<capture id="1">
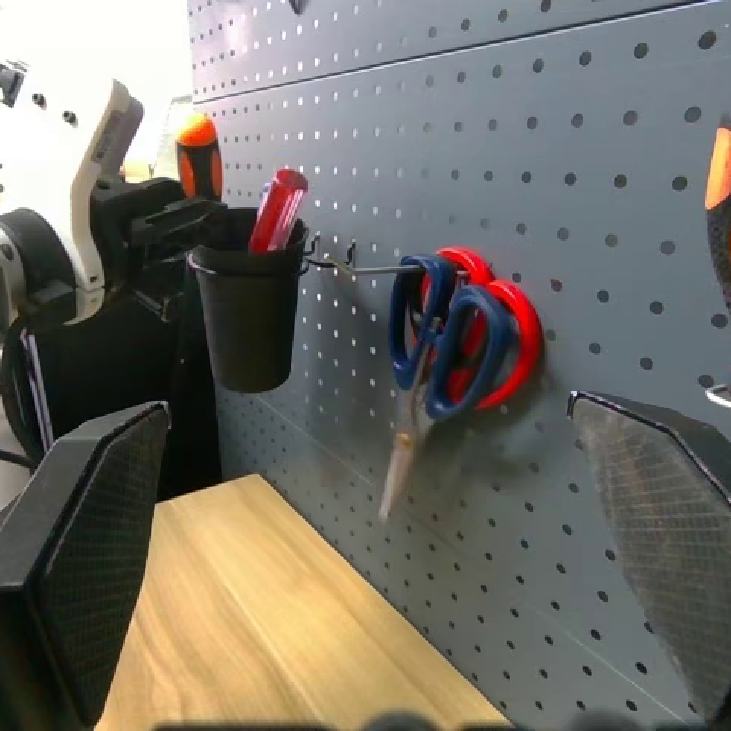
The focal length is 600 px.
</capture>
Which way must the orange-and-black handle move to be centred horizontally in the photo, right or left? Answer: Right
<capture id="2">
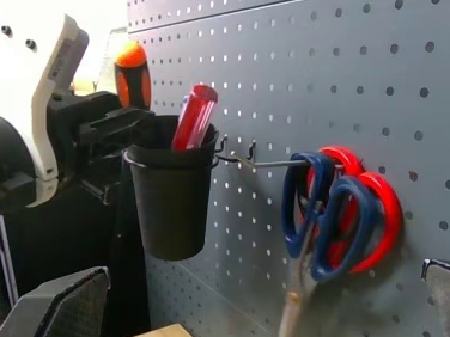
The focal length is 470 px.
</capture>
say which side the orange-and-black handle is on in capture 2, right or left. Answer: Left
